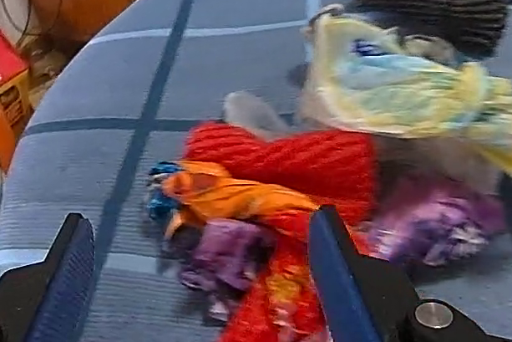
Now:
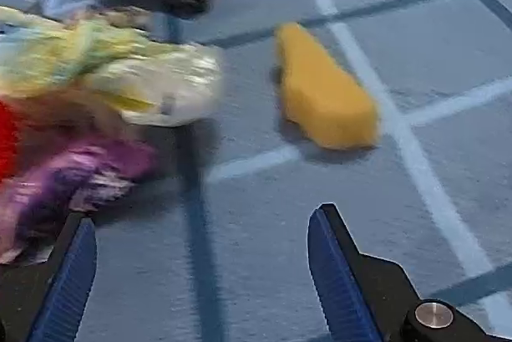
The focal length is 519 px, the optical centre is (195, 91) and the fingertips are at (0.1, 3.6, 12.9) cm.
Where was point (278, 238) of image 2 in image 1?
out of view
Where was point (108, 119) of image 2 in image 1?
[461, 167]
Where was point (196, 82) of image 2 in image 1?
out of view
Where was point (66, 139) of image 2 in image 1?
[413, 183]
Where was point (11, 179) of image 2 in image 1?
[364, 224]
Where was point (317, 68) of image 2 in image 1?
out of view
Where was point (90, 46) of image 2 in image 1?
[485, 94]
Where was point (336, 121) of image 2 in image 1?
out of view
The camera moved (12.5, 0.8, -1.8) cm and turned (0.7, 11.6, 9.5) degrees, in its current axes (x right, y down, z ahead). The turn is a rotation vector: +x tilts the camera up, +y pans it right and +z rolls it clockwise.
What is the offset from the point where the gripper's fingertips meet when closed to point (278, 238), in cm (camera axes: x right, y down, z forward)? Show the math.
Same point in image 1: out of view, so can't triangulate
Depth ~ 21.4 cm
Right of the camera ~ 3.6 cm
Down from the camera ~ 6.3 cm
From the fingertips = (right, down, depth) - fingertips = (3.6, 6.3, 21.4) - (0.1, 3.6, 12.9) = (3.5, 2.7, 8.5) cm
Between the fingers? no
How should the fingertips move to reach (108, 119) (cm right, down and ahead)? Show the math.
Same point in image 1: (461, 167)
Lens distortion: too large to triangulate
Depth ~ 24.6 cm
Right of the camera = (x - centre x) * depth / focal length = (108 - 195) * 24.6 / 519 = -4.1 cm
Down from the camera = (y - centre y) * depth / focal length = (119 - 91) * 24.6 / 519 = 1.3 cm
From the fingertips = (right, down, depth) - fingertips = (-4.1, 1.3, 24.6) - (0.1, 3.6, 12.9) = (-4.2, -2.3, 11.7) cm
Between the fingers? no
